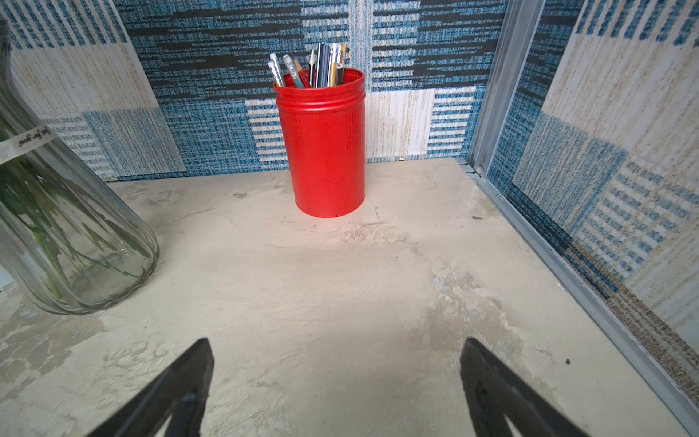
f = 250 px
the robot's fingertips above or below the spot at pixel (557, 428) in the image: above
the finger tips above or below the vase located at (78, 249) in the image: below
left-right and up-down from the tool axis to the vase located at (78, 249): left: 227 millimeters / down: 28 millimeters
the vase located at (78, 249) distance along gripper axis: 109 millimeters
